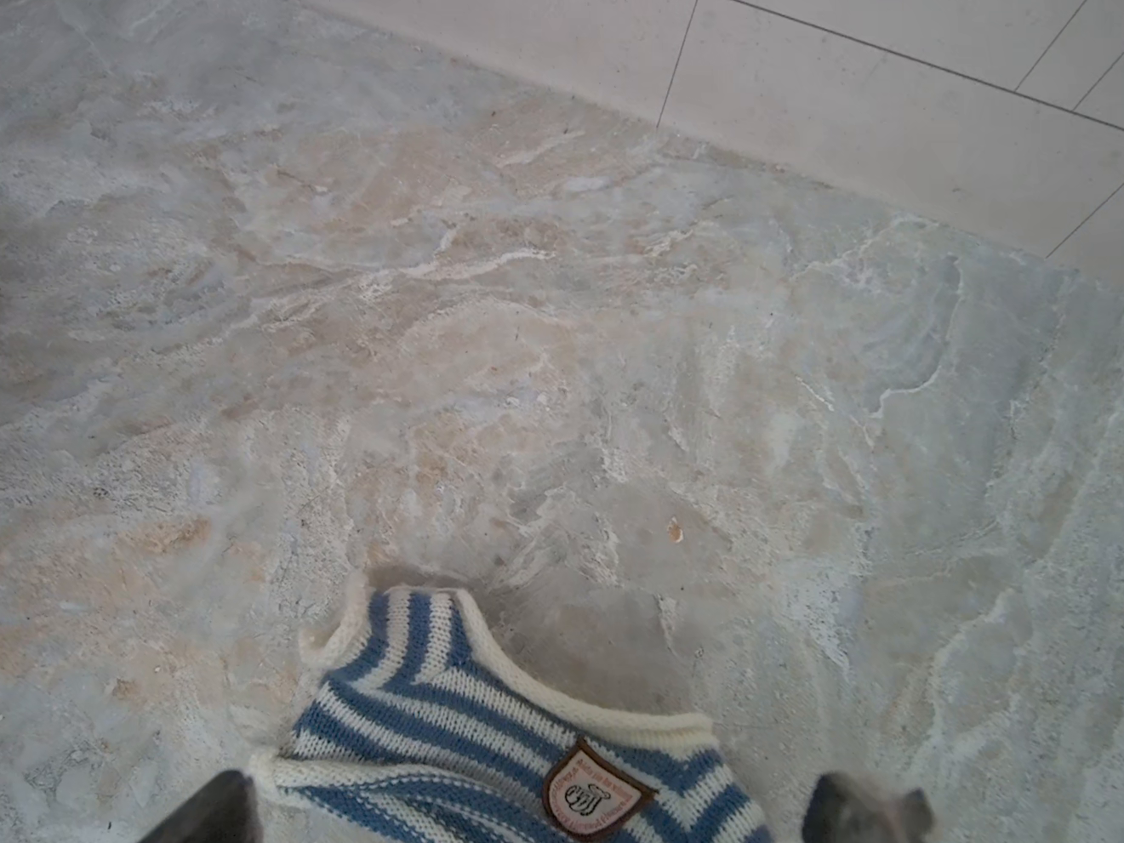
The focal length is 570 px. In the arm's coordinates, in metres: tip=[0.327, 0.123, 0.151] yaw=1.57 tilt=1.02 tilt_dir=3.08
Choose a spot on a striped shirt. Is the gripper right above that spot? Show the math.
Striped shirt: pixel (484, 751)
Spot straight below the gripper: (473, 833)
Offset right in the image ≈ 0.002 m
Offset up in the image ≈ 0.026 m
Image right, in the arm's axes = (cos(yaw), sin(yaw)) = (cos(1.57), sin(1.57)) = (0.001, 1.000)
Image up, in the arm's axes = (-sin(yaw), cos(yaw)) = (-1.000, 0.001)
Move = offset right * image right + offset up * image up = 0.002 * (0.001, 1.000) + 0.026 * (-1.000, 0.001) = (-0.026, 0.002) m
Target = tip + move = (0.327, 0.123) + (-0.026, 0.002) = (0.301, 0.125) m
Length of the move = sqrt((-0.026)^2 + 0.002^2) = 0.026 m
Lined up (within 0.02 m)? 0.026 >= 0.02, so no
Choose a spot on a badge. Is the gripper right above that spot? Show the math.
Badge: pixel (590, 791)
Spot straight below the gripper: (473, 833)
Offset right in the image ≈ 0.042 m
Offset up in the image ≈ 0.012 m
Image right, in the arm's axes = (cos(yaw), sin(yaw)) = (cos(1.57), sin(1.57)) = (0.001, 1.000)
Image up, in the arm's axes = (-sin(yaw), cos(yaw)) = (-1.000, 0.001)
Move = offset right * image right + offset up * image up = 0.042 * (0.001, 1.000) + 0.012 * (-1.000, 0.001) = (-0.012, 0.042) m
Target = tip + move = (0.327, 0.123) + (-0.012, 0.042) = (0.315, 0.165) m
Length of the move = sqrt((-0.012)^2 + 0.042^2) = 0.044 m
Lined up (within 0.02 m)? 0.044 >= 0.02, so no
